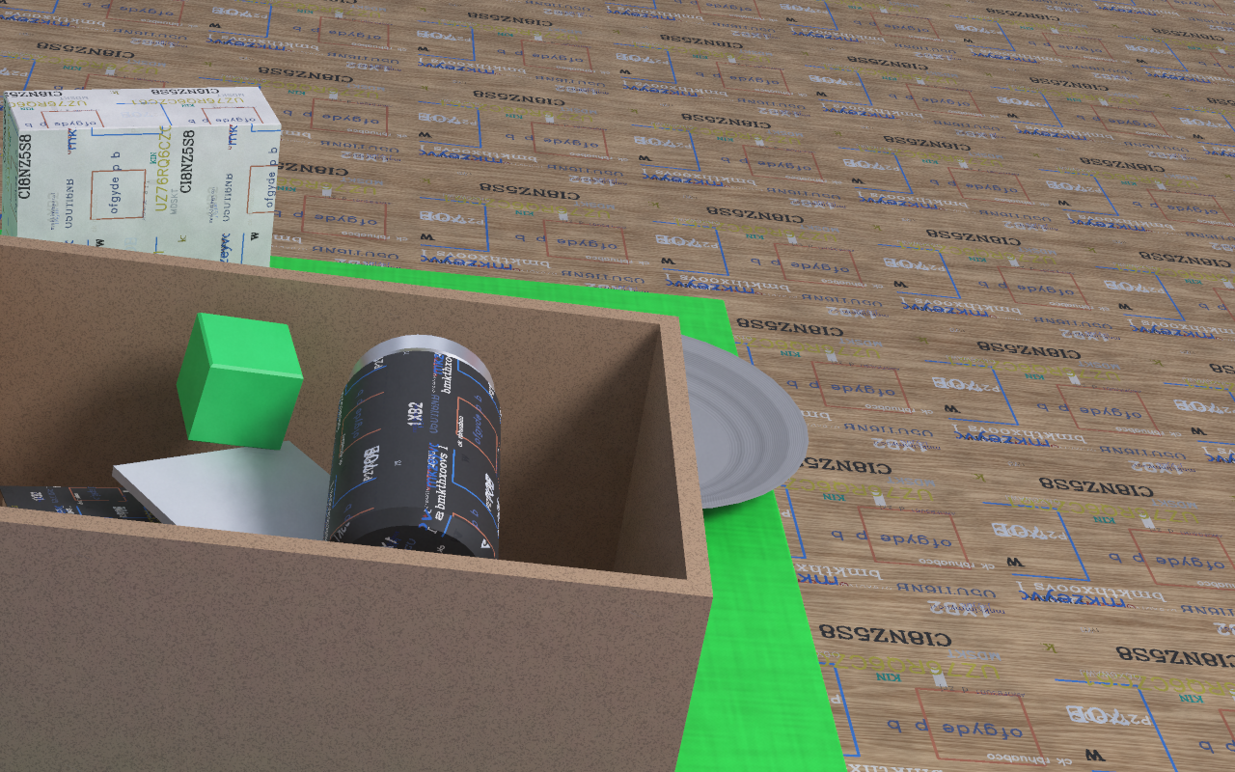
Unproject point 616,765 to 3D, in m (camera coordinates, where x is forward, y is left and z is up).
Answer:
(1.015, 0.001, -0.179)

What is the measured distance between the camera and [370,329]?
117.5 centimetres

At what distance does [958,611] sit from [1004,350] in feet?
2.271

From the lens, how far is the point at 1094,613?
2604 mm

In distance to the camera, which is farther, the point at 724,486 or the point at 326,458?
the point at 724,486

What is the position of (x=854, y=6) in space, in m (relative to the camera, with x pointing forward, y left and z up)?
(4.338, -0.477, 0.764)

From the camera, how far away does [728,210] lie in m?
3.419

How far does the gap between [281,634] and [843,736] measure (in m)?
1.437

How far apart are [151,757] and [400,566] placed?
160 mm

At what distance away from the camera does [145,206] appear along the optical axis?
4.518 ft

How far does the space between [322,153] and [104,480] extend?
2.194 meters

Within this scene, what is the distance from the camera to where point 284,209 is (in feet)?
10.441

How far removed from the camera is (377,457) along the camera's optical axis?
1.006 m

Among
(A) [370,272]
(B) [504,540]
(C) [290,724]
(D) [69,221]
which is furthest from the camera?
(A) [370,272]

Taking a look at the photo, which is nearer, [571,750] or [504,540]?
[571,750]

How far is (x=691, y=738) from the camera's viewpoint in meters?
1.226

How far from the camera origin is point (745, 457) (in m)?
1.481
